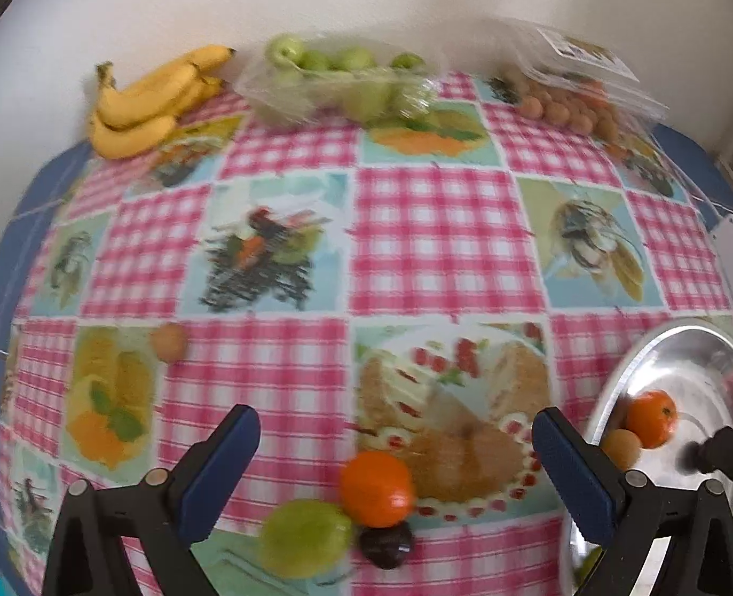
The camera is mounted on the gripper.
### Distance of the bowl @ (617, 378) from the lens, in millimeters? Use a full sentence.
The camera is separated from the bowl @ (617, 378) by 132 millimeters.

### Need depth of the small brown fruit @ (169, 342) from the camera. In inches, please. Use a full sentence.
Looking through the camera, the small brown fruit @ (169, 342) is about 6.9 inches away.

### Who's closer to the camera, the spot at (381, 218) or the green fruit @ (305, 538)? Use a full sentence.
The nearer to the camera, of the spot at (381, 218) and the green fruit @ (305, 538), is the green fruit @ (305, 538).

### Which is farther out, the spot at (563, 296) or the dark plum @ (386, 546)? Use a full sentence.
Of the spot at (563, 296) and the dark plum @ (386, 546), the camera is farther from the spot at (563, 296).

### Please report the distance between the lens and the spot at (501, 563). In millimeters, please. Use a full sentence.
The spot at (501, 563) has a depth from the camera of 124 millimeters.

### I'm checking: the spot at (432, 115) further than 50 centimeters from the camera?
no

